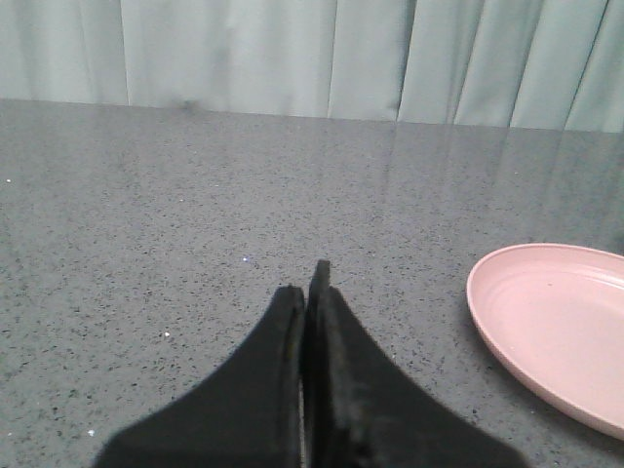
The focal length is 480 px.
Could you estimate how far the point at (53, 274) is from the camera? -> 38.0cm.
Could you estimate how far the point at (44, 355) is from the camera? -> 30.7cm.
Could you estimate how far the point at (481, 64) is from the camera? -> 75.7cm.
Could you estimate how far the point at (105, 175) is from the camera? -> 54.6cm.
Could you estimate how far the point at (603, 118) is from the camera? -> 80.5cm.
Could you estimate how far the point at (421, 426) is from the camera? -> 6.2cm.
